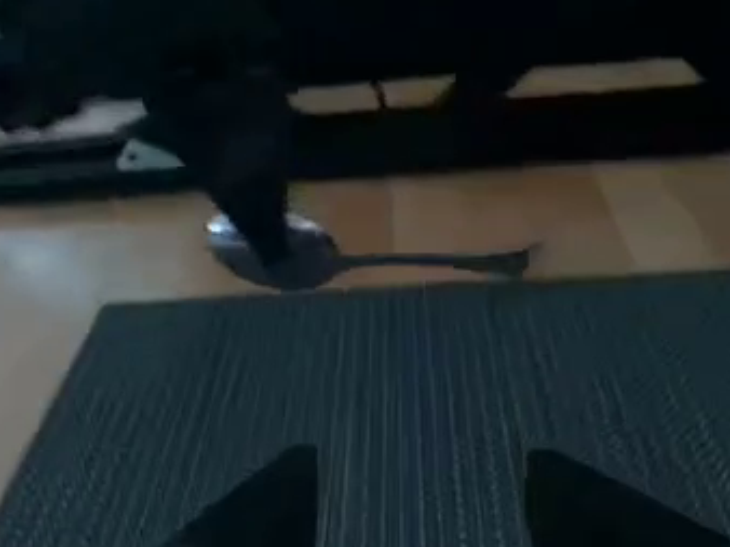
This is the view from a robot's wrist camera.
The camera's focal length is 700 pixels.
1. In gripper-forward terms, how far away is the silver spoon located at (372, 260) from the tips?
30.2 centimeters.
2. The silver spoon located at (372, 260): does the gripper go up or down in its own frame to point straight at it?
Down.
